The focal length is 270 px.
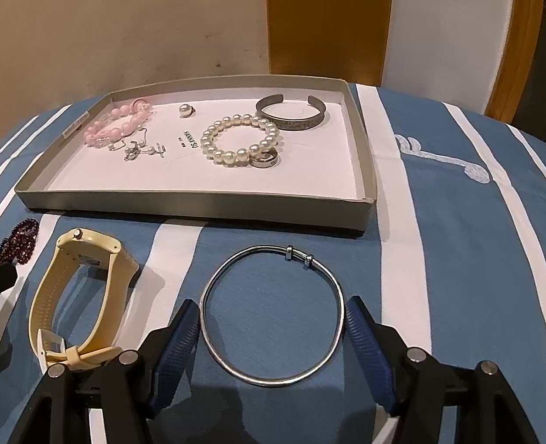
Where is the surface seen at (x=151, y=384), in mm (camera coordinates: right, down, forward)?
(-35, 46, 61)

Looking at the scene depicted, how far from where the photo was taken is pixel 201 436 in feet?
0.28

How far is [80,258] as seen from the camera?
12.5 cm

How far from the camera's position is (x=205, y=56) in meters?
0.36

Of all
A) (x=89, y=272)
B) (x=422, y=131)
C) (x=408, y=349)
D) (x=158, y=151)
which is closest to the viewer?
(x=408, y=349)

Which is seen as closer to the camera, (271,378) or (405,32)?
(271,378)

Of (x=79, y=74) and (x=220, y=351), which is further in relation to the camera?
(x=79, y=74)

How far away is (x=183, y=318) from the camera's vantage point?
0.10 metres

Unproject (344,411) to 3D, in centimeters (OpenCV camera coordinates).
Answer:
(3.1, 8.0, 9.1)

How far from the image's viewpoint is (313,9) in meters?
0.27

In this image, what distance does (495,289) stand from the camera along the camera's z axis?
12.2 centimetres

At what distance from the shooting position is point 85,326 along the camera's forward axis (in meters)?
0.12

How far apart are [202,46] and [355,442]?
1.549ft

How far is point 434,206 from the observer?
168 mm

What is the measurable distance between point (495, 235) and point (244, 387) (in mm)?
194

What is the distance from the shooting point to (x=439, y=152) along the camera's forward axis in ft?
0.70

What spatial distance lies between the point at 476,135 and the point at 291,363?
0.32 m

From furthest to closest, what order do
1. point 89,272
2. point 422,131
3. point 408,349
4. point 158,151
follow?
point 422,131 > point 158,151 > point 89,272 > point 408,349

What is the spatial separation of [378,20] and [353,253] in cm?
32.2

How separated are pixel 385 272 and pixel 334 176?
8.0cm

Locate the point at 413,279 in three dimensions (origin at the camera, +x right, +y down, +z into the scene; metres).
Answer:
(0.077, 0.031, 0.132)

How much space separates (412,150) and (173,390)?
24.4 cm
